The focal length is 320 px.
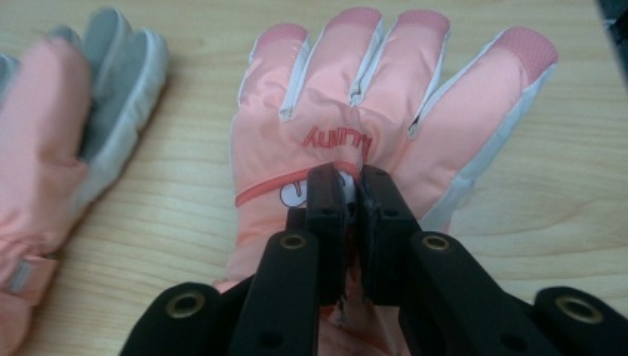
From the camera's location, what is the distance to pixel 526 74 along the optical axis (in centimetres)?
10.8

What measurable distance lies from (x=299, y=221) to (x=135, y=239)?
121mm

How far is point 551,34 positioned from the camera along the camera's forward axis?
0.216 m

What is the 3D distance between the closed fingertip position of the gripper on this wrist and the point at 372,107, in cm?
3.4

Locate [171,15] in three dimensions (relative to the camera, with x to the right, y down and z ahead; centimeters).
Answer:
(-11.0, -12.5, 24.6)

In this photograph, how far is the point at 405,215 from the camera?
77 millimetres

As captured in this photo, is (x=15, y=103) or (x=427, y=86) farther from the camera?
(x=15, y=103)

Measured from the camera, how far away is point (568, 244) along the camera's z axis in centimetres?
15.5

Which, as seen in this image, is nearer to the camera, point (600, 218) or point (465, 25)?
point (600, 218)

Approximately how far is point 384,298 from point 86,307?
0.150 meters

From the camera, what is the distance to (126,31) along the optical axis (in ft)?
0.655

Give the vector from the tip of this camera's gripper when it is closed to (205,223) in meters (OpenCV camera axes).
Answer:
(-0.066, 0.017, 0.057)

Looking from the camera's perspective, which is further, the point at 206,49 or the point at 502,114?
the point at 206,49

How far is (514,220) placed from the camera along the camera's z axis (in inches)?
6.34

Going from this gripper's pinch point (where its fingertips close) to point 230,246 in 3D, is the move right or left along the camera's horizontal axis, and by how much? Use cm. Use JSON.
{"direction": "left", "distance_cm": 5.1}

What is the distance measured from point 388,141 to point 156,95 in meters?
0.150

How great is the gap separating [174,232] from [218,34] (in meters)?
0.148

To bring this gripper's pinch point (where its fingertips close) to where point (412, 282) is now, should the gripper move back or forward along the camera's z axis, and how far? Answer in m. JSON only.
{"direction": "back", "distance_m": 0.042}

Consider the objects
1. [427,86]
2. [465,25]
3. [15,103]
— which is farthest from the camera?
[465,25]

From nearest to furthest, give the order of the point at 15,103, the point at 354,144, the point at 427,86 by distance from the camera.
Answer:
1. the point at 354,144
2. the point at 427,86
3. the point at 15,103

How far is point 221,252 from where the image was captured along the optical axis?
0.162m

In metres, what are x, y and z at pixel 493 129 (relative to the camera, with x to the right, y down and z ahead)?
(0.060, -0.016, 0.107)

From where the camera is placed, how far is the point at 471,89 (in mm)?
112

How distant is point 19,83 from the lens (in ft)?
0.487

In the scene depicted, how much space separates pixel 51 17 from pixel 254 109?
0.810ft

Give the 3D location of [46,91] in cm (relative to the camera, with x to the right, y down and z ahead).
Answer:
(-12.4, -4.0, 14.8)

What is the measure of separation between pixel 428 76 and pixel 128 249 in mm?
165
